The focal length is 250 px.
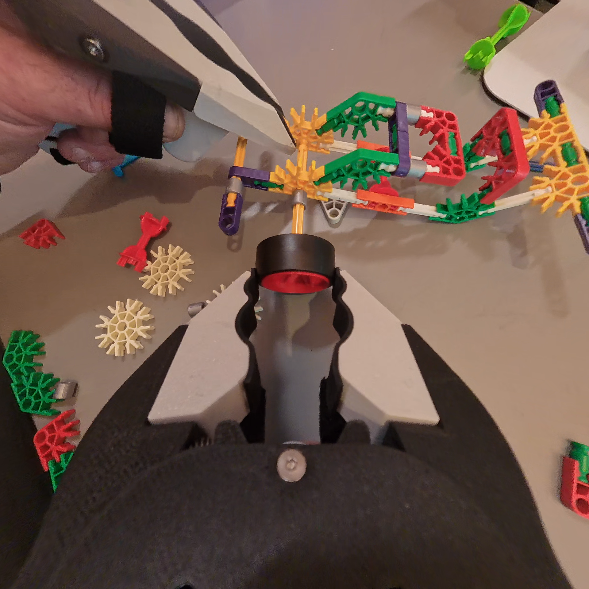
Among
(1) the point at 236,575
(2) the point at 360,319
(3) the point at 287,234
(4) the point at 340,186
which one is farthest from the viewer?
(4) the point at 340,186

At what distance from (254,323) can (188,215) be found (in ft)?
0.415

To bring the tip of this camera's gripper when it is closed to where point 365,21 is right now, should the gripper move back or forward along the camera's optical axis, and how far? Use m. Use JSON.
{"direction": "forward", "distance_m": 0.074}

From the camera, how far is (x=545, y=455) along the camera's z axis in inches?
5.14

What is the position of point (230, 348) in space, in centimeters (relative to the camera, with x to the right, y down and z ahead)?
(-2.1, 1.8, 8.1)

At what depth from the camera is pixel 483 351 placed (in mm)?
147

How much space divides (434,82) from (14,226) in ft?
1.183

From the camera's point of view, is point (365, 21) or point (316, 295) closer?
point (316, 295)

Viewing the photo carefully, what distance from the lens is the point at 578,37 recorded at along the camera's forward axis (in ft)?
0.641

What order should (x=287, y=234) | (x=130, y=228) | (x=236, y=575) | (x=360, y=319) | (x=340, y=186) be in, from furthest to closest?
(x=130, y=228) > (x=340, y=186) > (x=287, y=234) > (x=360, y=319) > (x=236, y=575)

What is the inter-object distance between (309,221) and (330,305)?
0.064 meters

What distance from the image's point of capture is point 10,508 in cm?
13.1

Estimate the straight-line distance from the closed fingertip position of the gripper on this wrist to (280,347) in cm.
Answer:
5.0

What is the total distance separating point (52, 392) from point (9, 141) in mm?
141

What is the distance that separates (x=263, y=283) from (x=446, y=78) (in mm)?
232

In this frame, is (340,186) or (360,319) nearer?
(360,319)

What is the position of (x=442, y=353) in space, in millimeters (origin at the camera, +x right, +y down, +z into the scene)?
(89, 35, 148)

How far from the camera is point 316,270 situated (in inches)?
4.61

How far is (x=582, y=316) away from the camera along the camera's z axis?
0.147m

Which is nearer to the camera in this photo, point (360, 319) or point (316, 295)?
point (360, 319)

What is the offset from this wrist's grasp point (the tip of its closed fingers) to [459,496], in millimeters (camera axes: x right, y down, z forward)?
(30, 52, -107)

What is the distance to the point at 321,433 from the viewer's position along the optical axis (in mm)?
142

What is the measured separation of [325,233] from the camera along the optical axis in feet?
0.578

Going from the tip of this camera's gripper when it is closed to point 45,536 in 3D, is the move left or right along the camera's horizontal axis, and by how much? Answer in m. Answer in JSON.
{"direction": "left", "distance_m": 0.044}

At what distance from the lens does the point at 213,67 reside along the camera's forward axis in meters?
0.118

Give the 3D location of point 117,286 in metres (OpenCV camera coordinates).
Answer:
(-0.128, -0.005, 0.179)

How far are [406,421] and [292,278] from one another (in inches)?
3.84
